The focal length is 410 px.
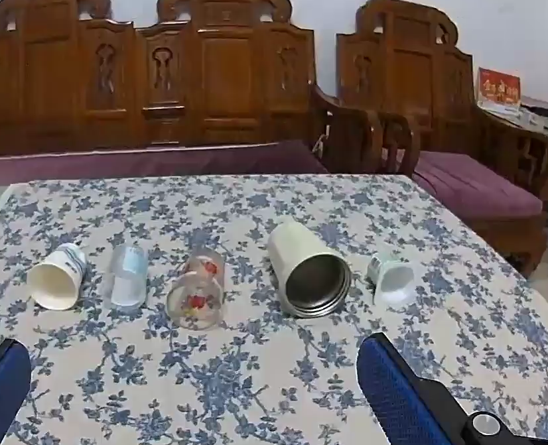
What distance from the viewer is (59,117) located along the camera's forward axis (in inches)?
53.98

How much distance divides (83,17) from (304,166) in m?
1.020

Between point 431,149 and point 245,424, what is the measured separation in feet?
5.338

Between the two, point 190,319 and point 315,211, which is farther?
point 315,211

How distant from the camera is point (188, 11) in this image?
1.396m

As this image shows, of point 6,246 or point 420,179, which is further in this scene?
point 420,179

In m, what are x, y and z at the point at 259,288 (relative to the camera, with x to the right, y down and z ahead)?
(-0.019, 0.092, 0.561)

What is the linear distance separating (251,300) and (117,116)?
1.163 m

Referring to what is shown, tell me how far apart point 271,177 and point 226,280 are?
42.0 centimetres

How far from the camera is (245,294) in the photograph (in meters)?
0.547

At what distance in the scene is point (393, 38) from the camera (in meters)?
1.580

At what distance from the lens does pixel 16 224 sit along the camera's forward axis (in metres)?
0.649

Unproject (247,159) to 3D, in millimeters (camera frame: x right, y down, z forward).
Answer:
(-86, -213, 1368)

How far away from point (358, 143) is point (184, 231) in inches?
26.29

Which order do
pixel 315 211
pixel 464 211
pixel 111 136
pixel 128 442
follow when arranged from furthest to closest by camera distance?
pixel 111 136 > pixel 464 211 > pixel 315 211 > pixel 128 442

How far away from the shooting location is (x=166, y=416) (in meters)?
0.355

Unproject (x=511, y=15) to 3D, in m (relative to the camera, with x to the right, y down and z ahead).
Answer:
(1.281, -1.030, 1.643)

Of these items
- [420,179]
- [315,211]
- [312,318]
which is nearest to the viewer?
[312,318]

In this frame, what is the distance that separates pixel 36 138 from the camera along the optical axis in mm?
1366

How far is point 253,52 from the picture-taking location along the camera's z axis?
1485mm

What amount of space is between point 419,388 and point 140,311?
0.461 m

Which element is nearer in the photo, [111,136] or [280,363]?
[280,363]

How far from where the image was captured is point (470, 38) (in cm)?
165.3
